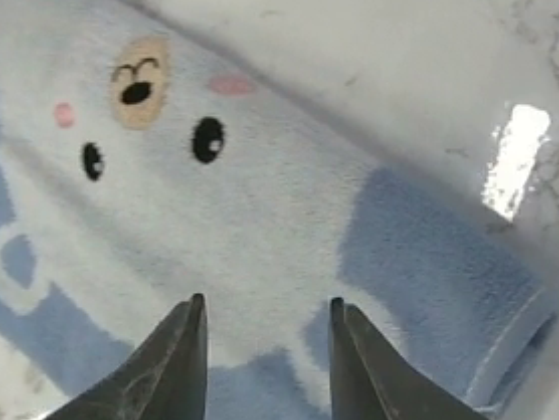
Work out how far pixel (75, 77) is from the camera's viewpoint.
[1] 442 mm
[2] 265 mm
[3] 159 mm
2
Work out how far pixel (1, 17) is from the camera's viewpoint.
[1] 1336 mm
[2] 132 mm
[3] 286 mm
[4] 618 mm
3
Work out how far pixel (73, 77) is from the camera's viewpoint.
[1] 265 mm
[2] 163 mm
1
